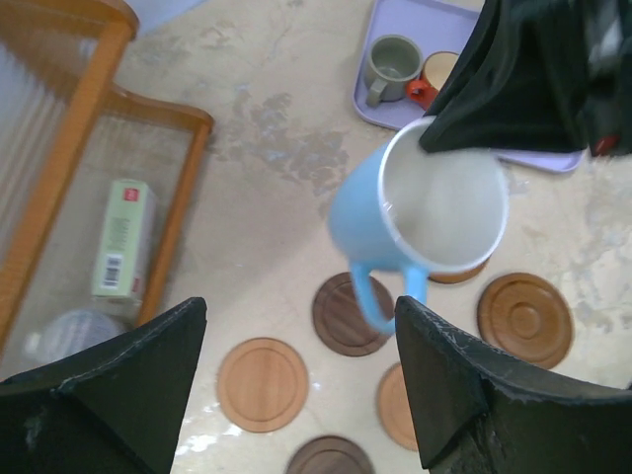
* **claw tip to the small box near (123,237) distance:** 28 centimeters
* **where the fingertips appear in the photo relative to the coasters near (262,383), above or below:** above
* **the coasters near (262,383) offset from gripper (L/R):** 5 centimeters to the left
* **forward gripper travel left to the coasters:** 7 centimeters
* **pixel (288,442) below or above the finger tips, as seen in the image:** below
